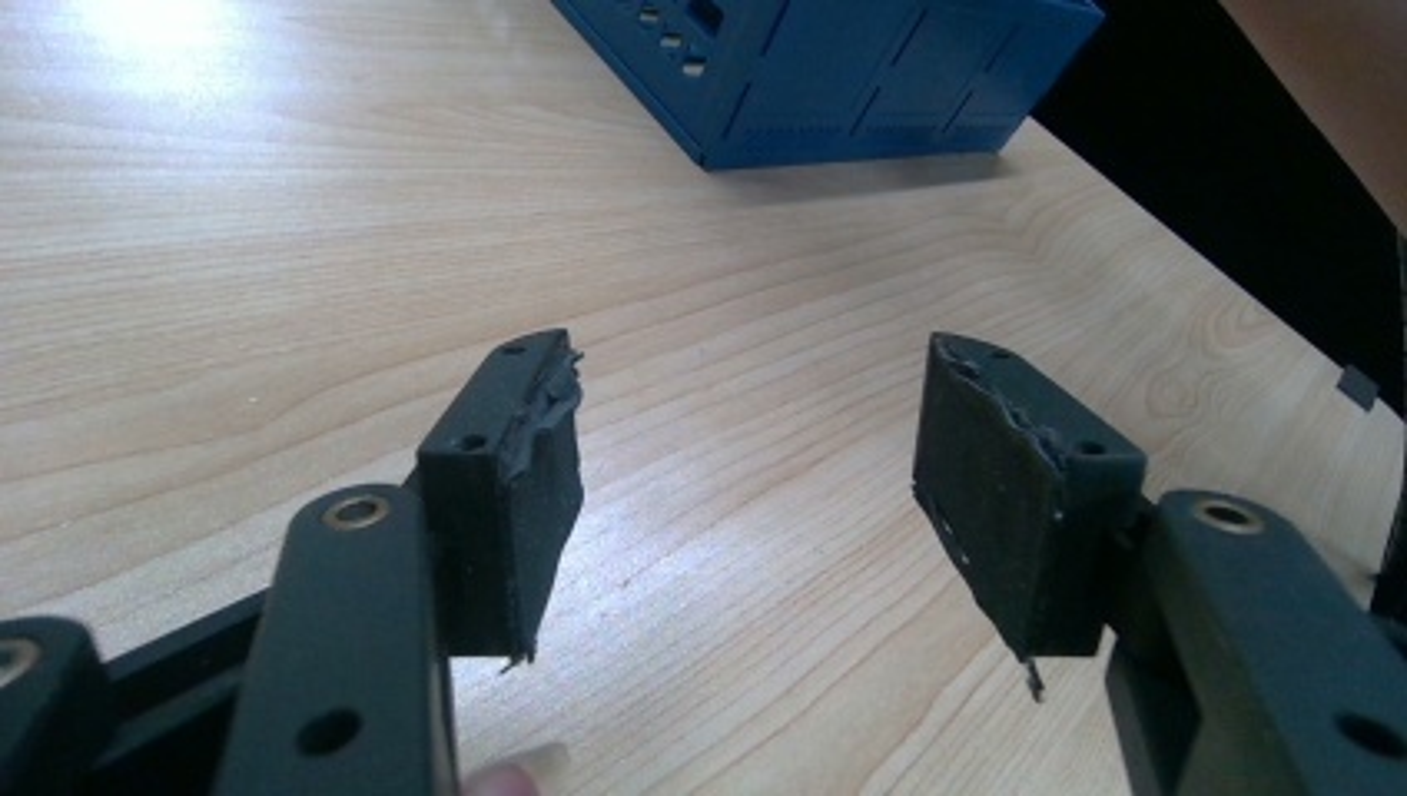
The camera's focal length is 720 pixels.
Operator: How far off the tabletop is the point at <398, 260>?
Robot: 0.0 inches
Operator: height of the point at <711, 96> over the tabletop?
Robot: 1.1 inches
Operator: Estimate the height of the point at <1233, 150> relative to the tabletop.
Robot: 1.6 inches
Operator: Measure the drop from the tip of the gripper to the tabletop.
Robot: 3.1 inches
